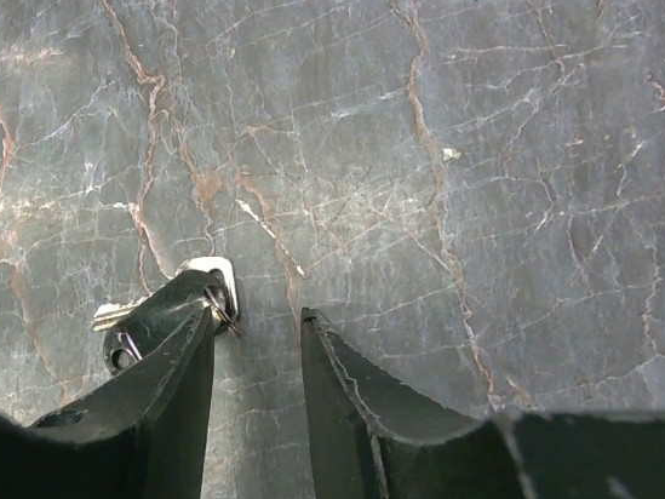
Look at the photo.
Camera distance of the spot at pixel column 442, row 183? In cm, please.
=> Around 16.0 cm
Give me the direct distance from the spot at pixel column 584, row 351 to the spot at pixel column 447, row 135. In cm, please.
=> Around 7.0 cm
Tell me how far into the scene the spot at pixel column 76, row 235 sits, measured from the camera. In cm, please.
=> Around 17.6 cm
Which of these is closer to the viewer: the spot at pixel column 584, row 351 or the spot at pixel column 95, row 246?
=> The spot at pixel column 584, row 351
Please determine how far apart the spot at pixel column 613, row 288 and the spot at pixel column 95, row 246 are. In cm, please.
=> Around 15.8 cm
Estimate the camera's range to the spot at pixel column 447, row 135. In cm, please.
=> Around 16.2 cm
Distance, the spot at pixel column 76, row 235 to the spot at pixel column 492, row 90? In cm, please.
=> Around 14.4 cm
